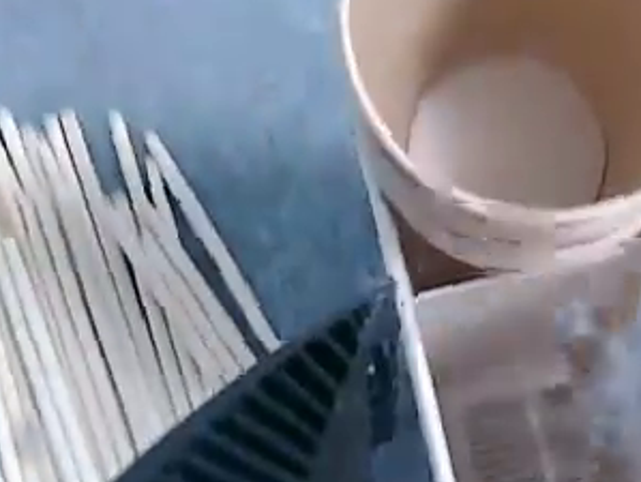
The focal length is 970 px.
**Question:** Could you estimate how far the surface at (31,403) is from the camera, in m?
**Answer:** Depth: 0.361 m.

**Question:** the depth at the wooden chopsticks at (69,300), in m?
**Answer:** 0.367 m, roughly.

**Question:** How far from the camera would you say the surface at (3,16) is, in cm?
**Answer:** The depth is 40.6 cm.

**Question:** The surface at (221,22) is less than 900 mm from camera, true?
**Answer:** yes

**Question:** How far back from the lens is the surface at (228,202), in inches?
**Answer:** Approximately 14.6 in.

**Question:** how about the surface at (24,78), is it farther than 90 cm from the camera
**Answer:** no

